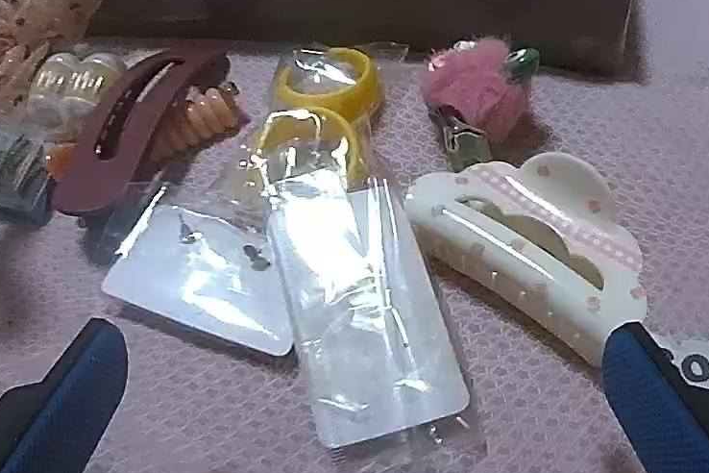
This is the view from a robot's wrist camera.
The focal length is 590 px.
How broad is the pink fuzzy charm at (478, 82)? 3.5 cm
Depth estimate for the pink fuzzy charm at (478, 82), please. 18.4 cm
